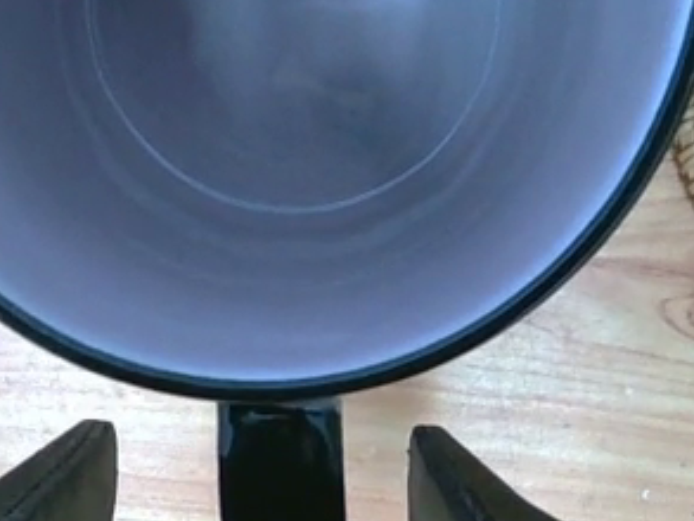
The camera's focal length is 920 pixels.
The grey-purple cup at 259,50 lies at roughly 172 mm from the camera.
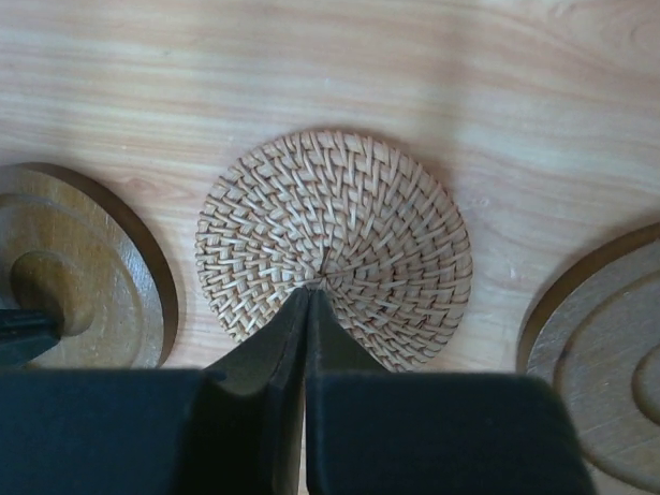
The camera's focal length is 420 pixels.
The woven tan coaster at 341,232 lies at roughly 141 mm from the camera.
